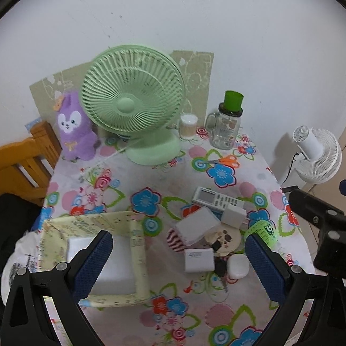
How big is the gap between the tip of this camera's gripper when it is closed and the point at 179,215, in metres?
0.24

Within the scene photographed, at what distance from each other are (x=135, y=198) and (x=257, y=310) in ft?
1.26

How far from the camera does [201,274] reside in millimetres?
274

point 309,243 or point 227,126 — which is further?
point 309,243

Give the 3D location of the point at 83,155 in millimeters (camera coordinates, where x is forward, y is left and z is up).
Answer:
(465, 284, 60)

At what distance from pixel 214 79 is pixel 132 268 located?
0.57m

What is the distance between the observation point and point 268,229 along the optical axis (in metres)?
0.32

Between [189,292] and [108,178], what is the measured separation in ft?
1.15

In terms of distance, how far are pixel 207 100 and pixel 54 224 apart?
0.56m

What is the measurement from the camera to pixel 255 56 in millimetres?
393

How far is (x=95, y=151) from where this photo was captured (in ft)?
1.66

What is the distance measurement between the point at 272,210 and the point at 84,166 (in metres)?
0.56

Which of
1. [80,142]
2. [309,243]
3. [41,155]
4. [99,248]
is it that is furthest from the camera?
[309,243]

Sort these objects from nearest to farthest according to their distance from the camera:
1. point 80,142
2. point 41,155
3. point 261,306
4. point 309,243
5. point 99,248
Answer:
point 99,248 → point 261,306 → point 80,142 → point 41,155 → point 309,243

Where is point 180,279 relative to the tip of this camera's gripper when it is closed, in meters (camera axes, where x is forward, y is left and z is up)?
(0.140, -0.010, -0.161)

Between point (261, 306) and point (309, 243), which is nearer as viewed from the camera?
point (261, 306)

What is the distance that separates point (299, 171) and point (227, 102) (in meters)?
0.53

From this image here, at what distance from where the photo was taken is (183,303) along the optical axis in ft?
0.77

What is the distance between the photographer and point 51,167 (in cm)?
53.5

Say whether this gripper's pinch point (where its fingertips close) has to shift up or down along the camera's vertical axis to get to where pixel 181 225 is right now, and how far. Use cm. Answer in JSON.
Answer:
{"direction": "down", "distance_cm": 6.0}

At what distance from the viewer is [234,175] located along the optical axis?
0.44m

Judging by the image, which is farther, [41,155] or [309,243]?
[309,243]

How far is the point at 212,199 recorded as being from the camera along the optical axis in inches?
14.48

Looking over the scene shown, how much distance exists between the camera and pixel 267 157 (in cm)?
80.5

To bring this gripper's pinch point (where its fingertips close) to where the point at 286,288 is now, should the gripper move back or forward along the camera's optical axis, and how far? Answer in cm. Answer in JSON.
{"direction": "back", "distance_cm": 7.8}

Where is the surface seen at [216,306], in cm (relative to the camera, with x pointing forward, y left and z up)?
(22.6, -8.1, -25.3)

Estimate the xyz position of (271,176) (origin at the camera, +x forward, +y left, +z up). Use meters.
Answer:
(0.440, -0.303, -0.005)
